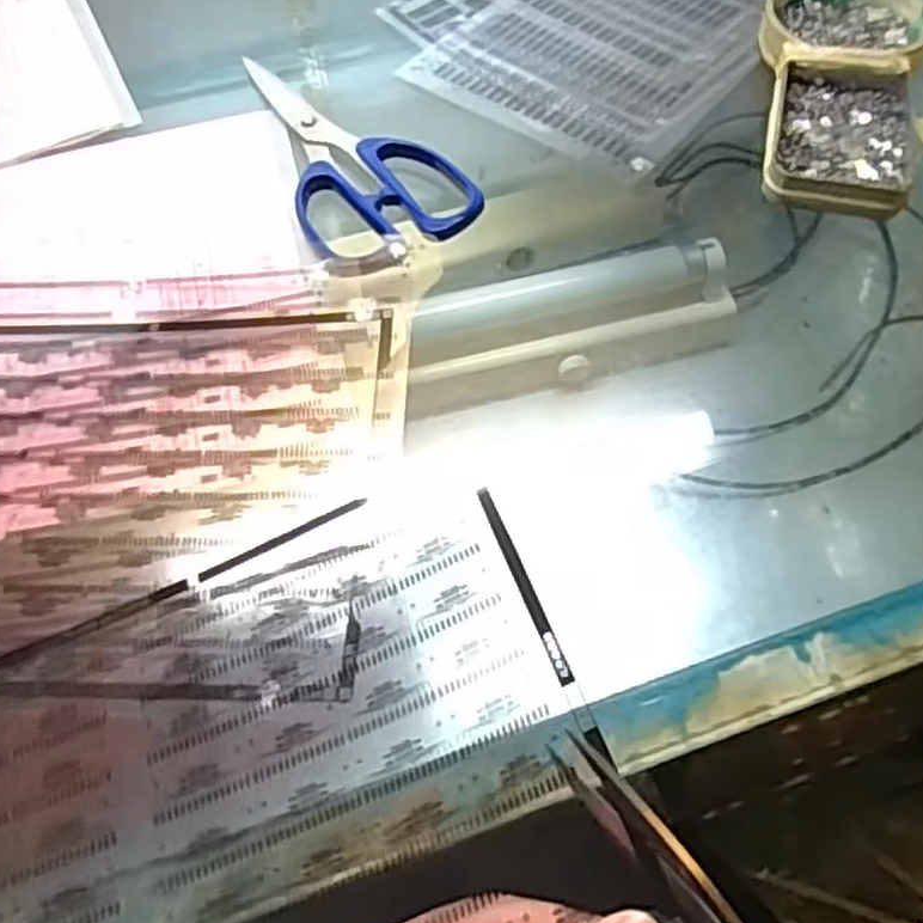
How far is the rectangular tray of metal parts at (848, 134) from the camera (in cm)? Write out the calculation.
Edge pixels: (840, 52), (840, 213)
True size parallel to the image plane ~ 7.5 cm
Size in the image = 213 - 52 = 161 px
Focal length ~ 870 px
Distance = focal length * true size / size in the image = 870 * 7.5 / 161 = 40.5 cm
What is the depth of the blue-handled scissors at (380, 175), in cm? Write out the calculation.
Edge pixels: (249, 80), (485, 197)
True size parallel to the image plane ~ 12.7 cm
Size in the image = sqrt((485 - 249)**2 + (197 - 80)**2) = 263 px
Distance = focal length * true size / size in the image = 870 * 12.7 / 263 = 42.0 cm
